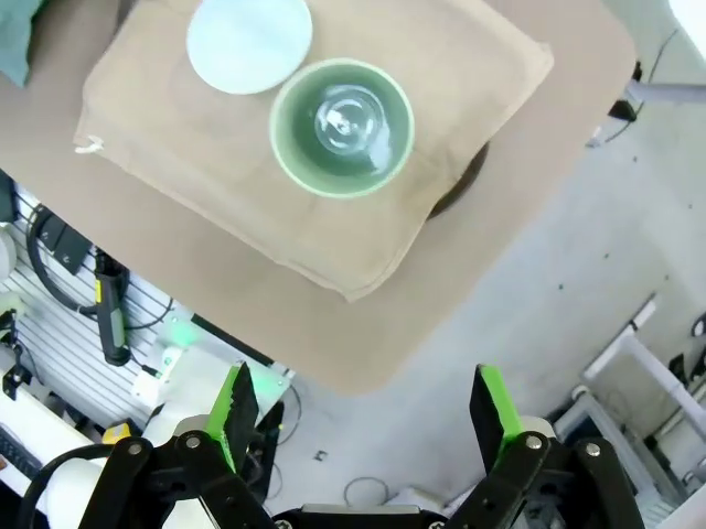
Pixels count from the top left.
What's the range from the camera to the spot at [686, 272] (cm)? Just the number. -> 136
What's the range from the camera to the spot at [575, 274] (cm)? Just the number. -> 137
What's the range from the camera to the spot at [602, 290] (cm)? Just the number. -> 139
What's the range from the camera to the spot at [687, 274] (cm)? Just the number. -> 137
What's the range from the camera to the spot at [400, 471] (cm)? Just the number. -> 177
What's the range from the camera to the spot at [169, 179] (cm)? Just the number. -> 40
